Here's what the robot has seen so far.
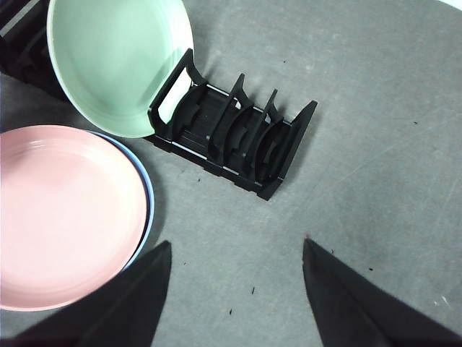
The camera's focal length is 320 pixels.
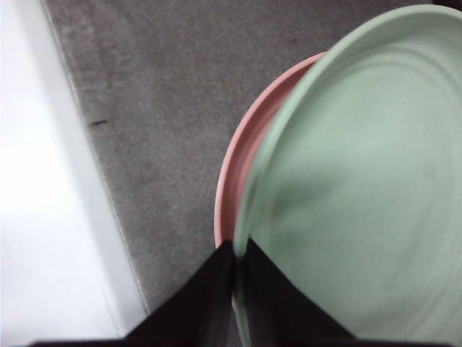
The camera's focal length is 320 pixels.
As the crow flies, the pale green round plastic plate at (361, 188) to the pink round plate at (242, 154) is 3.1 in.
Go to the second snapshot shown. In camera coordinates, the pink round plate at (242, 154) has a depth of 7.9 in.
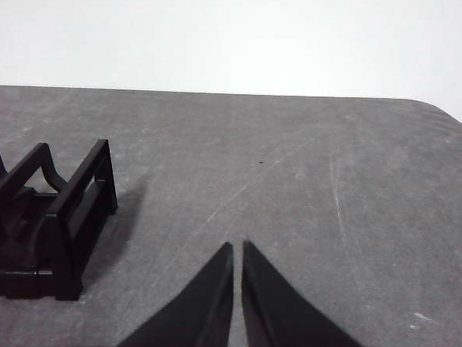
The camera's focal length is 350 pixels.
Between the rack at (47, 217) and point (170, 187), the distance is 7.2 in.
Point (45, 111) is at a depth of 23.2 in.
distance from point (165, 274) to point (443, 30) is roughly 26.4 in
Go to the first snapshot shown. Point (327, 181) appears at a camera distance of 17.8 in.
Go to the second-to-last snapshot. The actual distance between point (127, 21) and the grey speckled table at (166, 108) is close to 2.3 in.
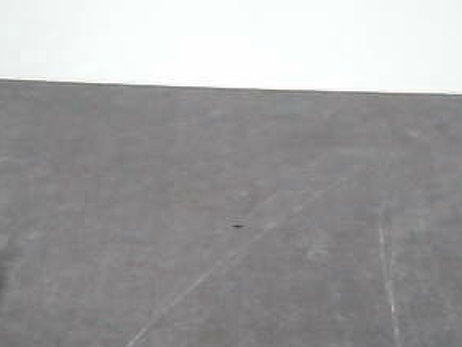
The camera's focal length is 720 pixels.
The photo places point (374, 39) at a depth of 28.1 in.
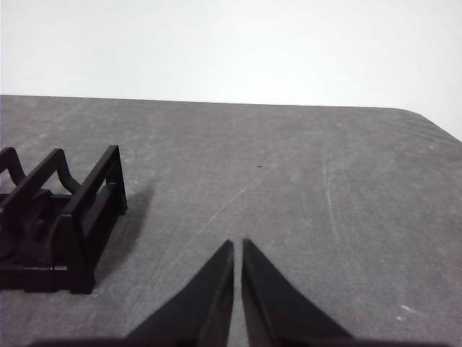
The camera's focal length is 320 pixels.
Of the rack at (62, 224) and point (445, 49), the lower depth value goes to the rack at (62, 224).
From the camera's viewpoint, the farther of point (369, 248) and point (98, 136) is point (98, 136).
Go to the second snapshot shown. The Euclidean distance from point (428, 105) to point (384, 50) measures 1.5 in.
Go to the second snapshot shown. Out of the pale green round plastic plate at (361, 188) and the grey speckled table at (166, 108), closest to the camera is the pale green round plastic plate.
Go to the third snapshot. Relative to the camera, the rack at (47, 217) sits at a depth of 9.0 in.
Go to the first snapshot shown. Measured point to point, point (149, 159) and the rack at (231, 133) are 4.5 in apart.
